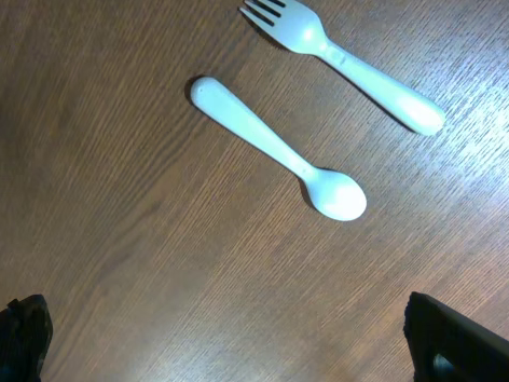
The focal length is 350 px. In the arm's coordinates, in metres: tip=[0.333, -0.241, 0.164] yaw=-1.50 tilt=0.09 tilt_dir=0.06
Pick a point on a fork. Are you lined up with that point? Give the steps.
Fork: pixel (292, 25)
Going straight down, the gripper lands at: (220, 155)
Error right in the picture: about 0.045 m
Error up in the picture: about 0.086 m
Picture right, in the arm's axes = (cos(yaw), sin(yaw)) = (cos(-1.50), sin(-1.50)) = (0.071, -0.997)
Picture up, in the arm's axes = (-sin(yaw), cos(yaw)) = (0.997, 0.071)
Move = error right * picture right + error up * picture up = 0.045 * (0.071, -0.997) + 0.086 * (0.997, 0.071) = (0.089, -0.039) m
Goal = tip + move = (0.333, -0.241) + (0.089, -0.039) = (0.422, -0.280) m
Length of the move = sqrt(0.089^2 + (-0.039)^2) = 0.097 m
Lined up (within 0.02 m)? 0.097 >= 0.02, so no
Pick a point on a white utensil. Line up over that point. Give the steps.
White utensil: pixel (338, 198)
Going straight down, the gripper lands at: (220, 155)
Error right in the picture: about 0.087 m
Error up in the picture: about -0.030 m
Picture right, in the arm's axes = (cos(yaw), sin(yaw)) = (cos(-1.50), sin(-1.50)) = (0.071, -0.997)
Picture up, in the arm's axes = (-sin(yaw), cos(yaw)) = (0.997, 0.071)
Move = error right * picture right + error up * picture up = 0.087 * (0.071, -0.997) + (-0.030) * (0.997, 0.071) = (-0.024, -0.089) m
Goal = tip + move = (0.333, -0.241) + (-0.024, -0.089) = (0.309, -0.330) m
Length of the move = sqrt((-0.024)^2 + (-0.089)^2) = 0.092 m
Lined up already (within 0.02 m)? 0.092 >= 0.02, so no
